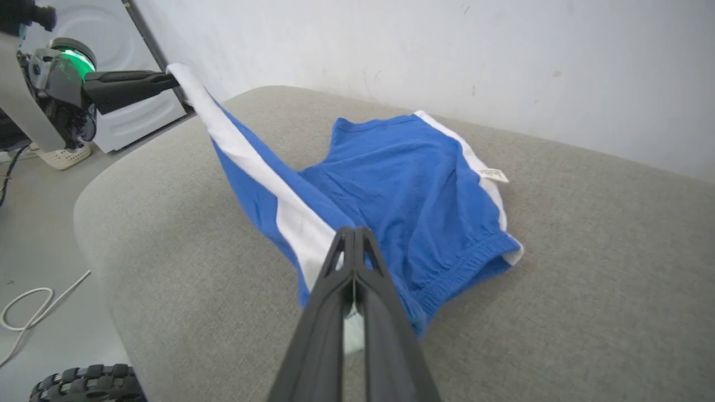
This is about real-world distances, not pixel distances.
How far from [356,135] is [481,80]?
242 mm

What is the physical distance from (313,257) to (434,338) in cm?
12.6

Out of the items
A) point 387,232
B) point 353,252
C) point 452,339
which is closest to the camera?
point 353,252

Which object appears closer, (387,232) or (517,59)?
(387,232)

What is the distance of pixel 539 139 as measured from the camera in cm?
34.1

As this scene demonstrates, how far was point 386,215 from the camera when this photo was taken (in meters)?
0.261

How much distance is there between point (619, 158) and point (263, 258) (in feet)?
1.315

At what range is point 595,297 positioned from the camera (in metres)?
0.193

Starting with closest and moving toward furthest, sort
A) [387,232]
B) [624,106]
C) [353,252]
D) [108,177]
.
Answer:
[353,252] → [387,232] → [624,106] → [108,177]

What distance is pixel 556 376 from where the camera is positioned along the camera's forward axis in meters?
0.166

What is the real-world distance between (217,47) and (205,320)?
99.1 cm

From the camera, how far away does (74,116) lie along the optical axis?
23.3 cm

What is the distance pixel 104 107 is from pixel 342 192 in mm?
234

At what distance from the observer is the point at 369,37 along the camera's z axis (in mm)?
531

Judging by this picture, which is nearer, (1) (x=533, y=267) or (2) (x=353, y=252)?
(2) (x=353, y=252)

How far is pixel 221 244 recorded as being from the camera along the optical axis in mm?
295

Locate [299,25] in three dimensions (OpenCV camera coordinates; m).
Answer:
(-0.131, -0.397, 0.624)

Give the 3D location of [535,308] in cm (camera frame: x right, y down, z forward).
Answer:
(13.0, 7.9, 19.5)

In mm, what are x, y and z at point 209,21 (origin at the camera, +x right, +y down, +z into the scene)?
(-461, -560, 848)

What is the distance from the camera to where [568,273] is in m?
0.208

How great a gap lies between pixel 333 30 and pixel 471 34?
291 millimetres

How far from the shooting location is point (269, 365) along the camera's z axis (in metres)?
0.209

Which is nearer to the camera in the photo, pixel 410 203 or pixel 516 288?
pixel 516 288
